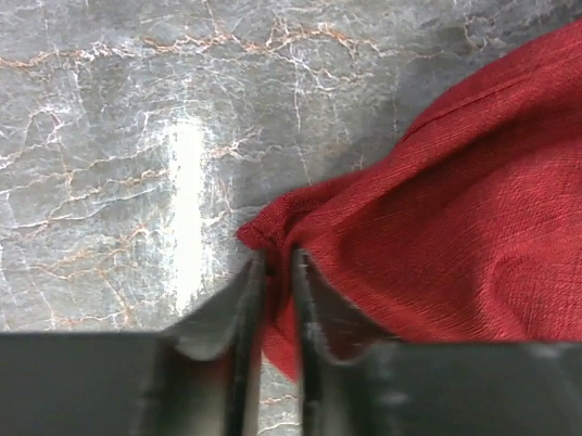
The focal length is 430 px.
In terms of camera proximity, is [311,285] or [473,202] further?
[473,202]

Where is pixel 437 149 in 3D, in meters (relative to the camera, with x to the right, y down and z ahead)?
(0.047, -0.022, 0.138)

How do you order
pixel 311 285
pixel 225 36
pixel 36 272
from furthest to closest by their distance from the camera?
1. pixel 36 272
2. pixel 225 36
3. pixel 311 285

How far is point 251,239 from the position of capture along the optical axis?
149 millimetres

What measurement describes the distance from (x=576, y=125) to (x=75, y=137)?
0.537 ft

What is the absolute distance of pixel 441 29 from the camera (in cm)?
13.3

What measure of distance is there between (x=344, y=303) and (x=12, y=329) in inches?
5.25

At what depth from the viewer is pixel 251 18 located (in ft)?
0.426

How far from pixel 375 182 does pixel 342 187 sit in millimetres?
11

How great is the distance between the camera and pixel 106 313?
157 mm

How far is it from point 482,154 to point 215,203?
9.2 cm

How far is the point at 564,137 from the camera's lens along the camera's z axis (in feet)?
0.451

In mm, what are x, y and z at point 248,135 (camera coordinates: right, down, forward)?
(-14, -27, 140)

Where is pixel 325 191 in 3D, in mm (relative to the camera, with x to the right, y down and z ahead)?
(11, -9, 144)

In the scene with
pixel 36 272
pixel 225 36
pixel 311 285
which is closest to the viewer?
pixel 311 285

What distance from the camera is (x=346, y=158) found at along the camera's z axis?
0.143 m

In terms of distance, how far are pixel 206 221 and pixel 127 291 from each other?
4.0 cm

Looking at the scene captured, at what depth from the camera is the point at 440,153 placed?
0.457 feet

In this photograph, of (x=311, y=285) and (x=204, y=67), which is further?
(x=204, y=67)

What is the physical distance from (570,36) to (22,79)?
0.170 metres

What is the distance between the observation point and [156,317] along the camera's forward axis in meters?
0.158

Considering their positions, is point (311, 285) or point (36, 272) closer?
point (311, 285)

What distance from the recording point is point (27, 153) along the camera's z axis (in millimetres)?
139
